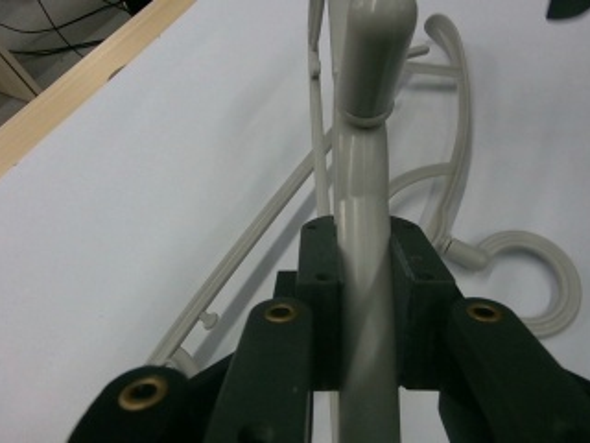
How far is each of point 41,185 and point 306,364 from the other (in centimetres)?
36.5

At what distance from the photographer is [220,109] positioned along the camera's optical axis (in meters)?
0.365

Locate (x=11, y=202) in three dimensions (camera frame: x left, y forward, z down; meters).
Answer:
(0.232, 0.346, -0.016)

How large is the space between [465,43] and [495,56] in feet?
0.101

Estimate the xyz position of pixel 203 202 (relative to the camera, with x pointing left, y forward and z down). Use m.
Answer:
(0.069, 0.311, -0.015)

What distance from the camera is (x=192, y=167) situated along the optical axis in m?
0.333

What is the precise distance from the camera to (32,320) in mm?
281

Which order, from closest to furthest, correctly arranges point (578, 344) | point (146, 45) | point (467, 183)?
point (578, 344) < point (467, 183) < point (146, 45)

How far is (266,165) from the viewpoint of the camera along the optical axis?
0.320m

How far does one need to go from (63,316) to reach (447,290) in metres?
0.278

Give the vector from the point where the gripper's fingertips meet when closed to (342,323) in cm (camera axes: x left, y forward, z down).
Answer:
(0.8, -2.4, 1.5)

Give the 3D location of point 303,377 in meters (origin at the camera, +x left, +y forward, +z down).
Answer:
(-0.001, 0.057, 0.022)

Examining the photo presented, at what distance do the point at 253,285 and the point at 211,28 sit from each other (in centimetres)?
30.9

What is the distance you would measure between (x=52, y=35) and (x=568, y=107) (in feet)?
6.429

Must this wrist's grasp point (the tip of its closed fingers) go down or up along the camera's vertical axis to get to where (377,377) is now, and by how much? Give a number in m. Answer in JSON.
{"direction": "down", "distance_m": 0.025}

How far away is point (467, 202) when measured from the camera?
26.9cm

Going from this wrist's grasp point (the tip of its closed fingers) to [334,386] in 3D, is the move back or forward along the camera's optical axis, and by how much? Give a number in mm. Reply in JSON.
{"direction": "back", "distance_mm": 29}

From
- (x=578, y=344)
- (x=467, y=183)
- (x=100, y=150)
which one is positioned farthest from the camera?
(x=100, y=150)

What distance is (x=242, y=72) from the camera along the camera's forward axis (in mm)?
387

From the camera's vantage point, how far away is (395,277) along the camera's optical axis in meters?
0.089

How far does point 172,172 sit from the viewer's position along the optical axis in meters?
0.333

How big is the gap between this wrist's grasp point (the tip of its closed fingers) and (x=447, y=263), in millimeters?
157

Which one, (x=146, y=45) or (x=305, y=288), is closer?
(x=305, y=288)

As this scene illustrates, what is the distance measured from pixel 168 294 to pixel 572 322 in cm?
24.8

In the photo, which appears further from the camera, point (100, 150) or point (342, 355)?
point (100, 150)

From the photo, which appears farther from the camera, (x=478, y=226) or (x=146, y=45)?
(x=146, y=45)

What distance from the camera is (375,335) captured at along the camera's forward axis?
8.5 centimetres
